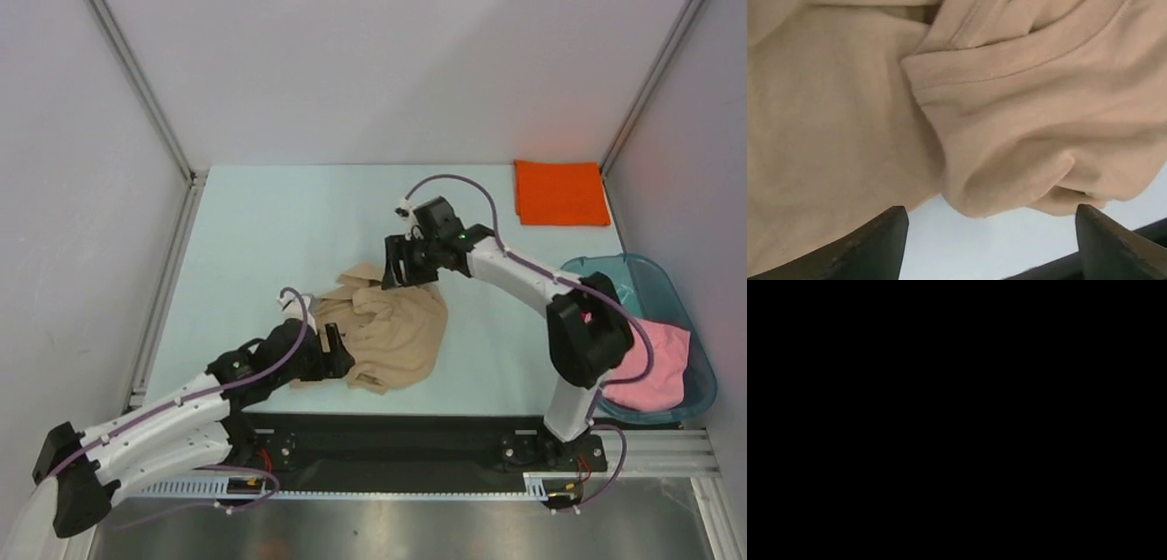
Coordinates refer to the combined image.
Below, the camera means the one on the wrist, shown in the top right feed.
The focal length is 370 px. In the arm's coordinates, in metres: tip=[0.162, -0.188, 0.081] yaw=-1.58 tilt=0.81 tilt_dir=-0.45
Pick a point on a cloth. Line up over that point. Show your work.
Cloth: at (1048, 130)
Spot straight below the gripper: (948, 186)
Offset right in the image: about 0.057 m
Offset up in the image: about 0.028 m
Image right, in the arm's axes = (cos(yaw), sin(yaw)) = (cos(-1.58), sin(-1.58)) = (-0.009, -1.000)
Image up, in the arm's axes = (-sin(yaw), cos(yaw)) = (1.000, -0.009)
Move = offset right * image right + offset up * image up = 0.057 * (-0.009, -1.000) + 0.028 * (1.000, -0.009) = (0.027, -0.057) m
New position = tip + move = (0.162, -0.188) + (0.027, -0.057) = (0.189, -0.245) m
Distance to move = sqrt(0.027^2 + (-0.057)^2) = 0.063 m
Lined up before the move (within 0.02 m)? 0.063 >= 0.02, so no
